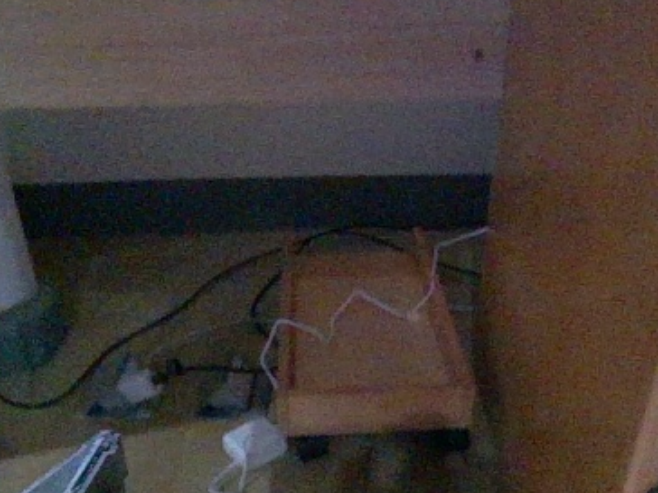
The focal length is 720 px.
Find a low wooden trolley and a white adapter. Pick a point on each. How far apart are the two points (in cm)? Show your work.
Low wooden trolley: pixel (371, 344), depth ≈ 101.3 cm
White adapter: pixel (250, 445), depth ≈ 88.1 cm
Difference across the image ≈ 19.1 cm
Depth difference = 101.3 - 88.1 = 13.2 cm
Total distance = sqrt(difference across the image^2 + depth difference^2) = sqrt(19.1^2 + 13.2^2) = 23.2 cm
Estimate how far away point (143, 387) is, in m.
0.99
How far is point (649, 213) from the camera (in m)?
0.45
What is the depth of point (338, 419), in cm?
88.6
